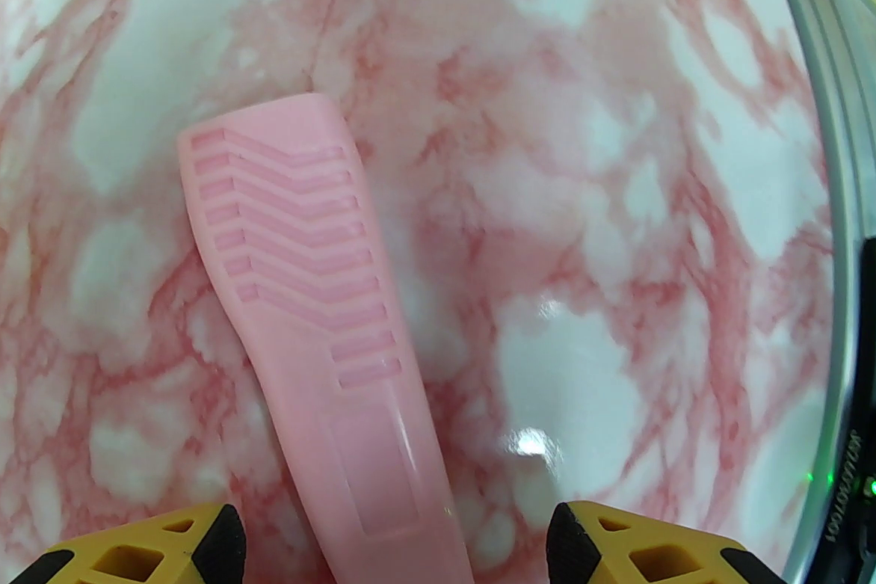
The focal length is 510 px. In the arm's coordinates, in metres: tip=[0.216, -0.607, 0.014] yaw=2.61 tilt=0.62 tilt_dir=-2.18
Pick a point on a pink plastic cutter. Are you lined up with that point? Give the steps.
Pink plastic cutter: at (324, 345)
Going straight down, the gripper lands at: (368, 513)
Error right in the image ~ -0.007 m
Error up in the image ~ 0.034 m
Image right, in the arm's axes = (cos(yaw), sin(yaw)) = (cos(2.61), sin(2.61)) = (-0.862, 0.507)
Image up, in the arm's axes = (-sin(yaw), cos(yaw)) = (-0.507, -0.862)
Move = error right * image right + error up * image up = -0.007 * (-0.862, 0.507) + 0.034 * (-0.507, -0.862) = (-0.011, -0.033) m
Target = tip + move = (0.216, -0.607) + (-0.011, -0.033) = (0.205, -0.640) m
Length of the move = sqrt((-0.011)**2 + (-0.033)**2) = 0.035 m
Lined up (within 0.02 m)? 0.035 >= 0.02, so no
